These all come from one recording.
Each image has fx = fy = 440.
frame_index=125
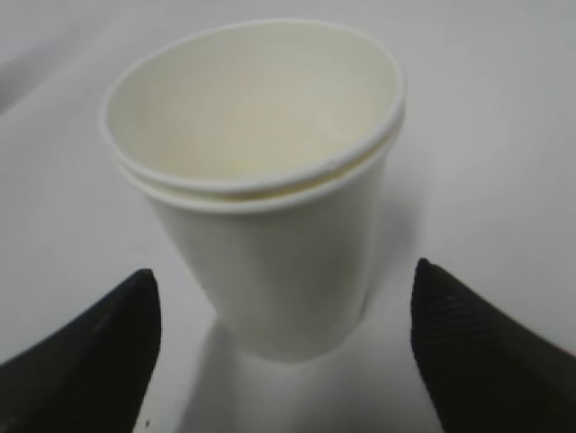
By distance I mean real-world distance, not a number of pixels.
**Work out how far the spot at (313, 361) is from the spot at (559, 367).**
My estimate is 9.1 centimeters.

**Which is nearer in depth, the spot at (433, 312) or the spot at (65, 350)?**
Going with the spot at (65, 350).

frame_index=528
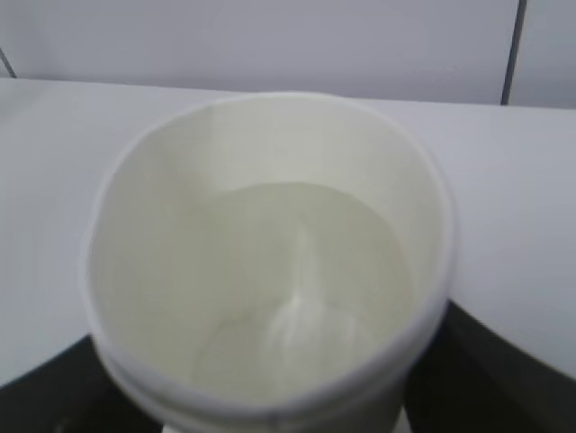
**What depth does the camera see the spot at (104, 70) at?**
36.6 centimeters, roughly.

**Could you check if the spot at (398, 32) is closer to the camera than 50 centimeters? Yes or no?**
Yes.

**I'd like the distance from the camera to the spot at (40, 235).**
Its depth is about 23.1 centimeters.

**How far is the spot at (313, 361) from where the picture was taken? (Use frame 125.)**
Close to 15.2 centimeters.

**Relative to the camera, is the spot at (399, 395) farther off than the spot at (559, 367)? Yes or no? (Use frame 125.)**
Yes.

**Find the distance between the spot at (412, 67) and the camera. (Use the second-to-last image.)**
Looks like 28.2 centimeters.

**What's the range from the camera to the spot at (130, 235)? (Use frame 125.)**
Around 20.7 centimeters.

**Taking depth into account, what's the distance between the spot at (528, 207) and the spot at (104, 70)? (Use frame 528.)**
32.7 centimeters or so.

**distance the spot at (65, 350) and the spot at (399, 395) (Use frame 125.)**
Just about 10.2 centimeters.

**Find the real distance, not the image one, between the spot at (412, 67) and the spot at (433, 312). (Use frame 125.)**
About 21.4 centimeters, straight-line.

